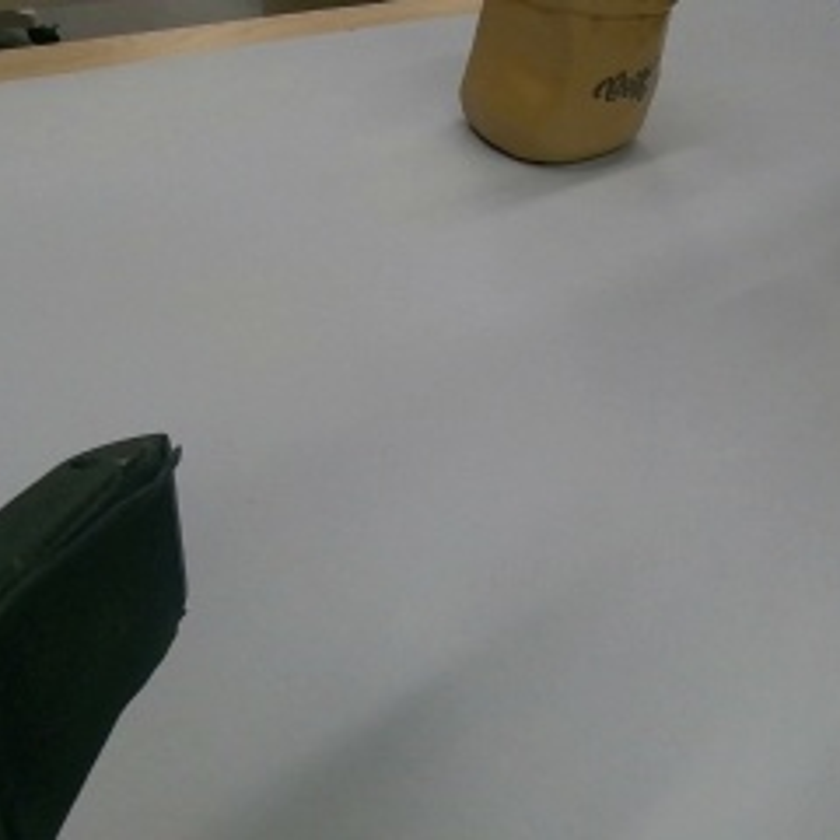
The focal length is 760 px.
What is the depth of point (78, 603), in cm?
6.9
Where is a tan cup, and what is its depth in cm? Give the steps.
Pixel: (565, 61)
Edges: (463, 82), (656, 82)
Size in the image = 656 - 463 = 193 px
Real size: about 8.1 cm
Depth = focal length * real size / size in the image = 760 * 8.1 / 193 = 31.9 cm
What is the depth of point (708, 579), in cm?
17.8
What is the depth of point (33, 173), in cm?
27.6
